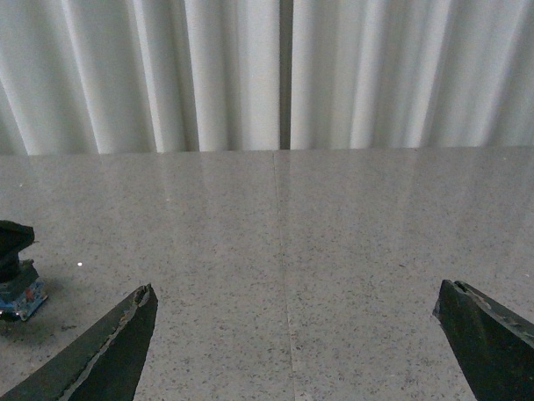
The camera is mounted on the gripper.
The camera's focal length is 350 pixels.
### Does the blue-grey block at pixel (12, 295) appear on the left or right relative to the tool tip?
Left.

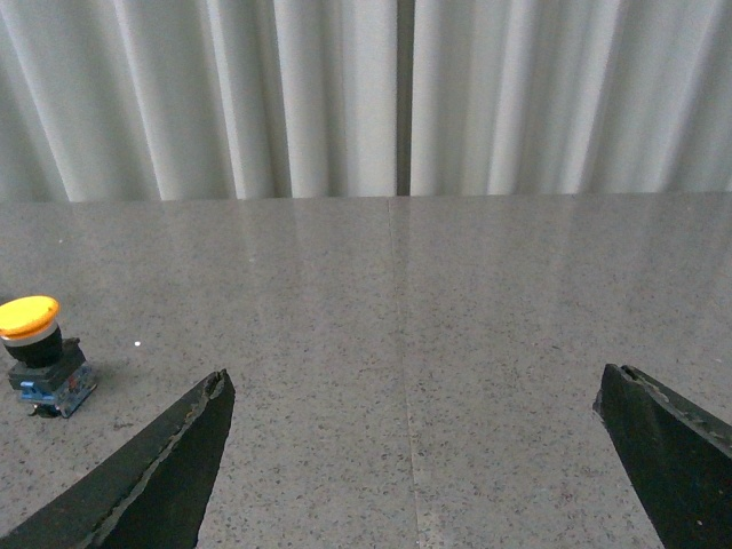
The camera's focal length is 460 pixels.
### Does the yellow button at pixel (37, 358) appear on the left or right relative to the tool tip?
Left.

